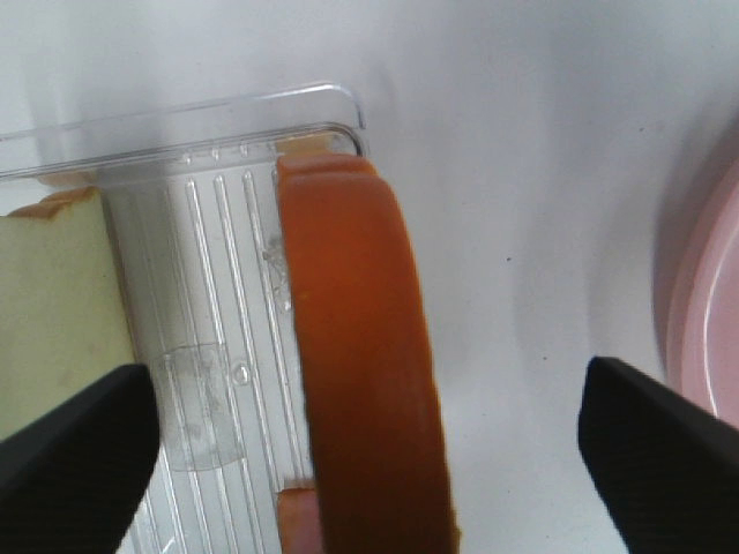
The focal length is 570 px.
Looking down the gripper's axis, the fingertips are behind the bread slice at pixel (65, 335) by 0.06 m.
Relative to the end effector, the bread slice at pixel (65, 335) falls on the left.
